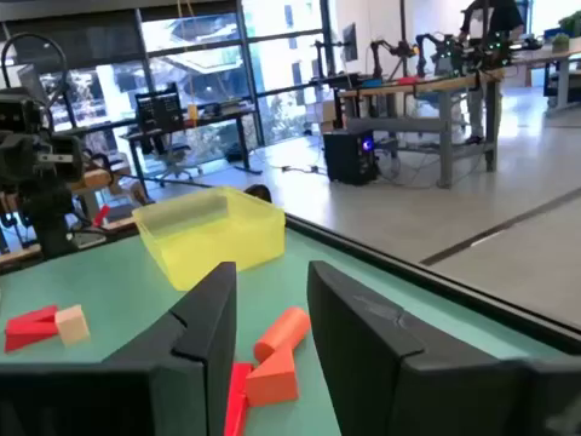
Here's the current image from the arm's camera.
Query: How much jaw opening does the orange triangle block located at [271, 380] require?
Result: 0.04 m.
Query: How far from the orange cylinder located at [285, 334] is the orange triangle block located at [271, 380]?
Result: 0.05 m.
Query: Which is farther from the spot the photo was taken from, the orange triangle block located at [271, 380] or the orange cylinder?
Result: The orange cylinder.
